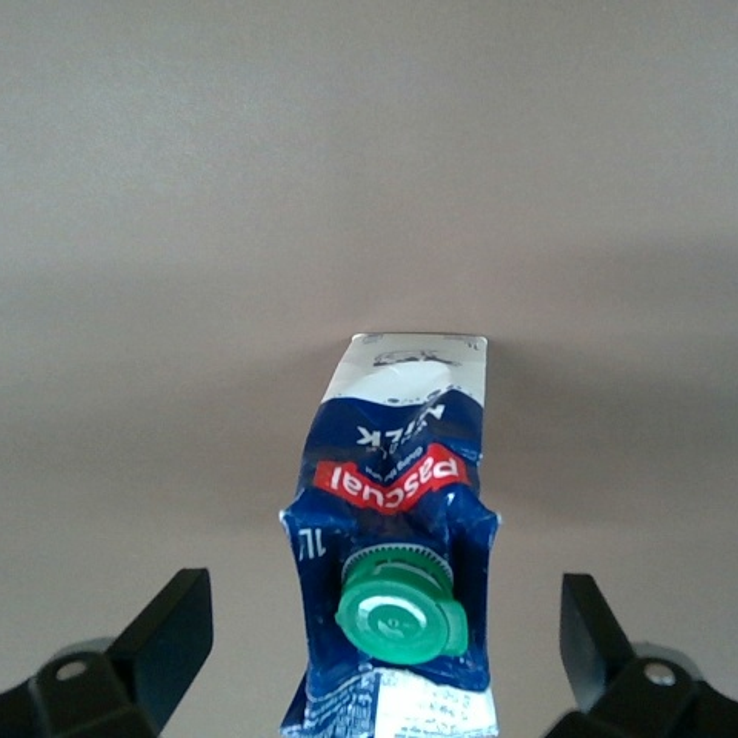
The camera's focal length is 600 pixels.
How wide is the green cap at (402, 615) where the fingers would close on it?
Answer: I'd put it at 3.1 centimetres.
